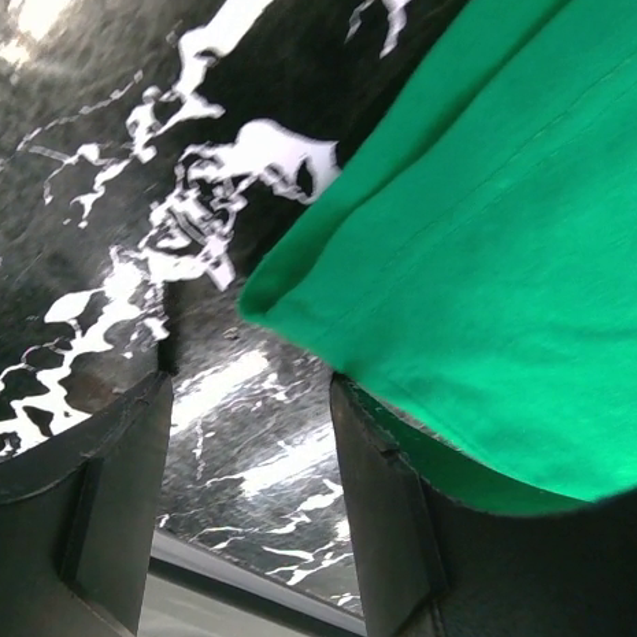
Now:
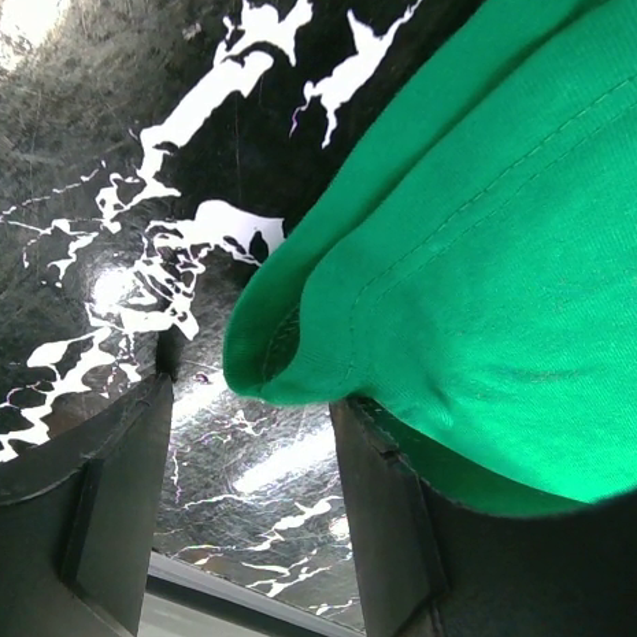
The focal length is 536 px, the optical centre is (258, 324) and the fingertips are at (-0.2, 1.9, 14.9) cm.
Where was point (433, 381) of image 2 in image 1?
[487, 345]
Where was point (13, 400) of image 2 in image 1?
[28, 361]
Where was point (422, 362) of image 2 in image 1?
[477, 323]
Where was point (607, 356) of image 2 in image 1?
out of view
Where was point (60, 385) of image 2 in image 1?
[80, 344]
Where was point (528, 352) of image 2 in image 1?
[593, 308]
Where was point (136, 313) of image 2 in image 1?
[165, 258]
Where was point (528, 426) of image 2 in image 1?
[586, 395]
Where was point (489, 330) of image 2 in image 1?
[553, 282]
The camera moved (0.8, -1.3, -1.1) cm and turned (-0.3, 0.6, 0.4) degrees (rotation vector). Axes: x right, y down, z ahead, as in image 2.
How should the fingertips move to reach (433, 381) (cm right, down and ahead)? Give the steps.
Match in image 1: (487, 345)
Lens distortion: small
Corrected for the turn = (487, 345) rotated by (0.3, -0.6, -0.4) degrees = (480, 341)
Shift in x = 480 - 433 = 47 px
Pixels from centre = 480 - 258 = 222 px
Depth = (focal length * move right - pixels from centre * move ahead) / shift = (536 * 0.8 - 222 * (-1.1)) / 47 = (428.8 - (-244.2)) / 47 = 673 / 47 = 14.3 cm
Right of the camera = (x - centre x) * depth / focal length = (433 - 258) * 14.3 / 536 = 4.7 cm
Down from the camera = (y - centre y) * depth / focal length = (381 - 324) * 14.3 / 536 = 1.5 cm
Offset = (right, down, depth) - fingertips = (4.7, 1.5, 14.3) - (-0.2, 1.9, 14.9) = (4.9, -0.4, -0.6) cm
Would the fingertips close on that exact spot? maybe
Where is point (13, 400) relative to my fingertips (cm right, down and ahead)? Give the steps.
Match in image 1: (28, 361)
Lens distortion: small
Corrected for the turn = (28, 361) rotated by (0.3, -0.6, -0.4) degrees = (22, 360)
Shift in y = 360 - 400 = -40 px
Pixels from centre = 360 - 324 = 36 px
Depth = (focal length * move down - pixels from centre * move ahead) / shift = (536 * (-1.3) - 36 * (-1.1)) / (-40) = (-696.8 - (-39.6)) / (-40) = -657.2 / (-40) = 16.4 cm
Right of the camera = (x - centre x) * depth / focal length = (13 - 258) * 16.4 / 536 = -7.5 cm
Down from the camera = (y - centre y) * depth / focal length = (400 - 324) * 16.4 / 536 = 2.3 cm
Offset = (right, down, depth) - fingertips = (-7.5, 2.3, 16.4) - (-0.2, 1.9, 14.9) = (-7.3, 0.4, 1.5) cm
Would the fingertips close on that exact spot? no
